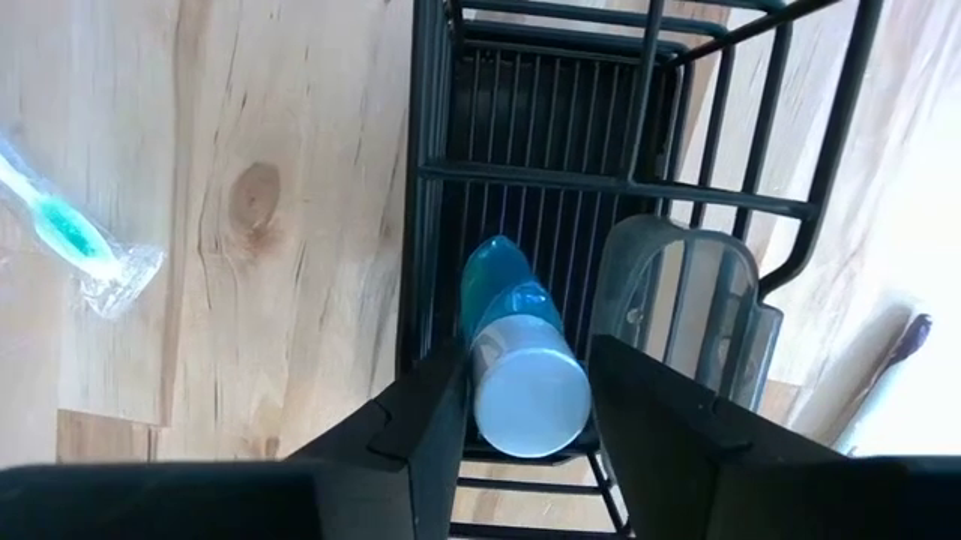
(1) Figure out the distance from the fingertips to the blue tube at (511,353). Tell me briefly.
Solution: Measured from the fingertips, the blue tube at (511,353) is 2.4 cm away.
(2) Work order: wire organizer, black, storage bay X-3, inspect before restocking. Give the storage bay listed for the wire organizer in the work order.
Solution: The wire organizer's storage bay is X-3.
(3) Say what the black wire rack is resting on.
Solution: The black wire rack is resting on a light wooden surface.
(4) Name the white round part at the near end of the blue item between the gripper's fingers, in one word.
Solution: Cap
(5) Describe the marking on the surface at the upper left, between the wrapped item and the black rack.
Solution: There is a dark brown oval knot with grain lines curving around it.
